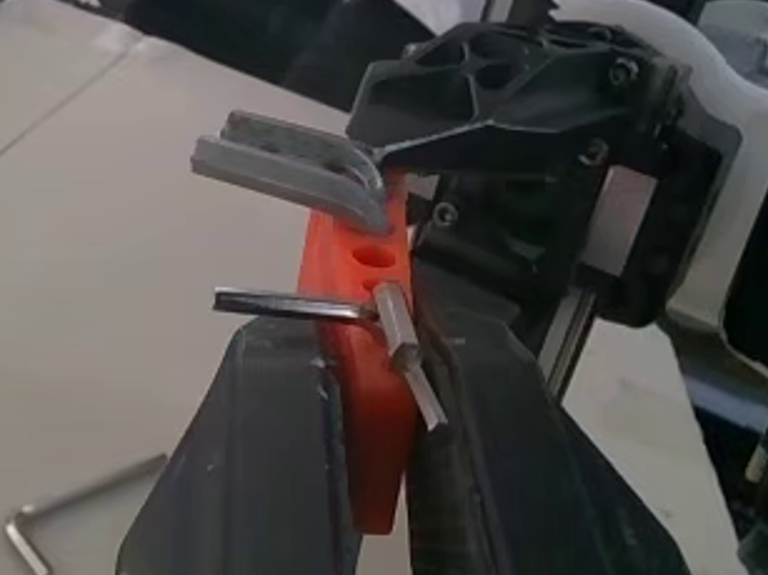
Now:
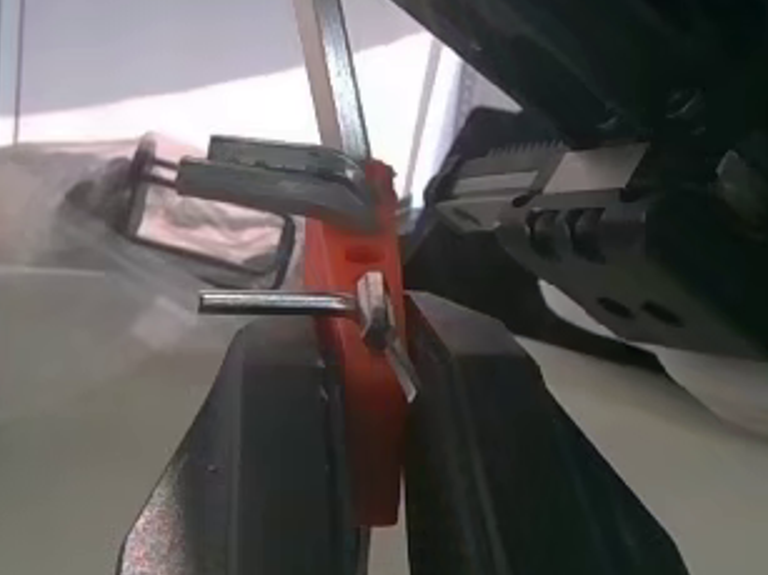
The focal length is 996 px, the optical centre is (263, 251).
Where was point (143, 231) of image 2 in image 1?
out of view
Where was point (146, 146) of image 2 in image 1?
out of view
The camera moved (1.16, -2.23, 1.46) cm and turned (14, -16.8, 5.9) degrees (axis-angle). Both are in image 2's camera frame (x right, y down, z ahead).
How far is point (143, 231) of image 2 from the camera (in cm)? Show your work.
Match in image 1: out of view, so can't triangulate
Depth ~ 72.4 cm
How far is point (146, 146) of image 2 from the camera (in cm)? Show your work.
Match in image 1: out of view, so can't triangulate
Depth ~ 72.2 cm
